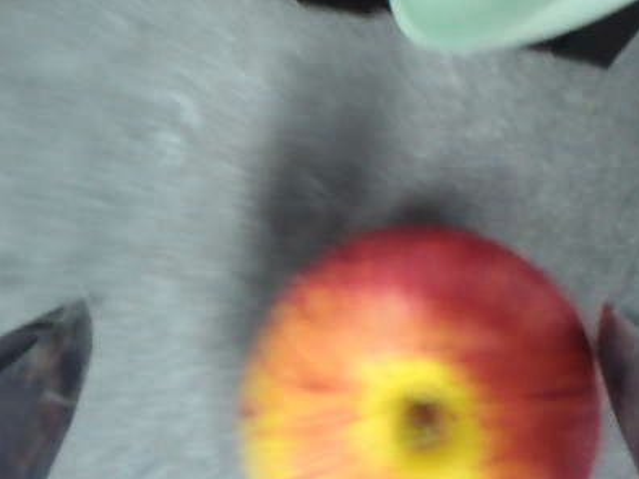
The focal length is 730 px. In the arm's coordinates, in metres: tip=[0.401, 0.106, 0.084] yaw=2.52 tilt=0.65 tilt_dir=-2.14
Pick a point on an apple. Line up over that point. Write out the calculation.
Apple: pixel (420, 400)
Where the gripper would land: (348, 319)
Offset right in the picture ≈ 0.014 m
Offset up in the picture ≈ -0.014 m
Picture right, in the arm's axes = (cos(yaw), sin(yaw)) = (cos(2.52), sin(2.52)) = (-0.813, 0.582)
Picture up, in the arm's axes = (-sin(yaw), cos(yaw)) = (-0.582, -0.813)
Move = offset right · picture right + offset up · picture up = 0.014 · (-0.813, 0.582) + (-0.014) · (-0.582, -0.813) = (-0.003, 0.020) m
New position = tip + move = (0.401, 0.106) + (-0.003, 0.020) = (0.398, 0.126) m
Distance to move = √((-0.003)² + 0.020²) = 0.02022 m
Lined up to begin with (within 0.02 m)? 0.02022 ≥ 0.02, so no
